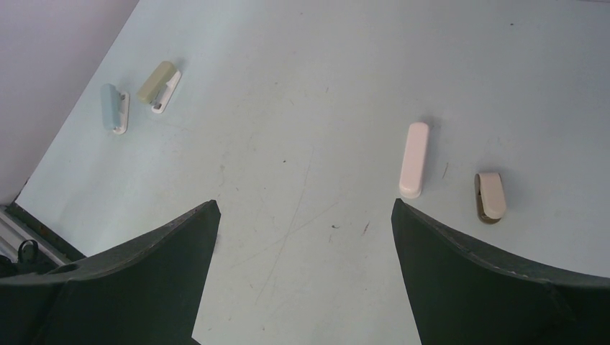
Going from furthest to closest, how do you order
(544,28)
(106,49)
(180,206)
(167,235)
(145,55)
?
(106,49) > (145,55) > (180,206) > (544,28) > (167,235)

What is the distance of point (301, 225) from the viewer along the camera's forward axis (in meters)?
0.49

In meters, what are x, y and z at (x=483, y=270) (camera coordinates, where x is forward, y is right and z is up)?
(0.072, 0.041, -0.023)

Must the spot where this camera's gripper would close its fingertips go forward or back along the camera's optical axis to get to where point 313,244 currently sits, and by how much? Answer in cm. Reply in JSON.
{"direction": "forward", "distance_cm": 32.2}

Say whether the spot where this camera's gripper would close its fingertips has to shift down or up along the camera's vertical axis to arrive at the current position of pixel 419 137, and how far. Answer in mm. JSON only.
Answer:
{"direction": "up", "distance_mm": 66}

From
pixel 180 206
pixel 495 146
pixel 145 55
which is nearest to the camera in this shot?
pixel 495 146

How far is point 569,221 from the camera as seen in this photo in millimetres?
379

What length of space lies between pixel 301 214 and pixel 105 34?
79.3cm

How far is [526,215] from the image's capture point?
1.297 feet

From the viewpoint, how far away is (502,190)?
37.8 centimetres

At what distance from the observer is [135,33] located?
0.78 meters

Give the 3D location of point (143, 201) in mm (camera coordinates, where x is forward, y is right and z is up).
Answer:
(603, -321, -57)

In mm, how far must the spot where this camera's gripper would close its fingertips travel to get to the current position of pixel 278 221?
360

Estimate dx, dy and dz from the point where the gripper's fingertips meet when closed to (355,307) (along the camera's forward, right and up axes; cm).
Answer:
(27.6, 6.8, -17.0)

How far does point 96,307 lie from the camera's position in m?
0.06

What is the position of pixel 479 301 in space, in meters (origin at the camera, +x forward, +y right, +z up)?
(0.074, 0.041, -0.031)

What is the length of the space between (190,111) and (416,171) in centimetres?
46.3

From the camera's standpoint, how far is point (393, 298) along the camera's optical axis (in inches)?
16.30

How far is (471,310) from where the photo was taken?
0.08 metres

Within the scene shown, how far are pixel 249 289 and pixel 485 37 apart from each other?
1.784 ft

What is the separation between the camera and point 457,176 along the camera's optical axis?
0.44m

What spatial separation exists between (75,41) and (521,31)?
0.99 metres

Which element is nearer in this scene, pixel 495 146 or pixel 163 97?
pixel 495 146

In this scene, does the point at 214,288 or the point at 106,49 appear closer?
the point at 214,288

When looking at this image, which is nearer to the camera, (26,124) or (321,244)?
(321,244)

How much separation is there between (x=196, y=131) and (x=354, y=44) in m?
0.34
